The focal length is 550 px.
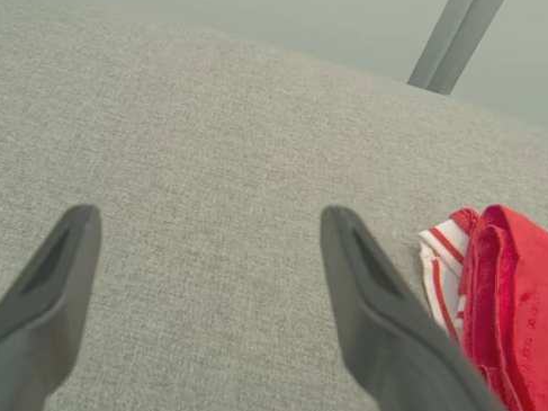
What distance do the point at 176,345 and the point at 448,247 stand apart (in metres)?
0.143

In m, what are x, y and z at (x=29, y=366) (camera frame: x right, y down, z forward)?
(-0.033, 0.022, 0.071)

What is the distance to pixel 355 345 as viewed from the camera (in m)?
0.086

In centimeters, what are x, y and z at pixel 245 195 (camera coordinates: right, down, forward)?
(-1.5, -0.5, 28.7)

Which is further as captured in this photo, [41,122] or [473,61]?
[473,61]

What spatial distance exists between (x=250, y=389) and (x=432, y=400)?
0.478ft

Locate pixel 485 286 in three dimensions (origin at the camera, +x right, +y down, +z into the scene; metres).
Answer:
(0.088, 0.034, 0.244)

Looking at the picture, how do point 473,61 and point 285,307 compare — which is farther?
point 473,61

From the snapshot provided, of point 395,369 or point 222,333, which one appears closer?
point 395,369

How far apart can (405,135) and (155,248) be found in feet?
0.718

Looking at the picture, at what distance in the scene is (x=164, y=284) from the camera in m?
0.228

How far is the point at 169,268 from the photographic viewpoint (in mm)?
234

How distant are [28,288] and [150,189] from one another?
0.190m

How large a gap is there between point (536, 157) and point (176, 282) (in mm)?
315

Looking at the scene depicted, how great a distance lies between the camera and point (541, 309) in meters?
0.239

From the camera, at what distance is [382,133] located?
38.4 centimetres

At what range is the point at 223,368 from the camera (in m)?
0.210

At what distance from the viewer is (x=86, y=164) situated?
26.6cm

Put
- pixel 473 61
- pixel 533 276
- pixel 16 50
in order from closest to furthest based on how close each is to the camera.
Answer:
pixel 533 276, pixel 16 50, pixel 473 61

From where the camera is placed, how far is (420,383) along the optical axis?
0.074m

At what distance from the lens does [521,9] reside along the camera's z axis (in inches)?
30.73

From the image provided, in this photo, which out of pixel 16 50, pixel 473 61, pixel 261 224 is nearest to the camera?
pixel 261 224

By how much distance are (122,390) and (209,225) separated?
9.3 cm
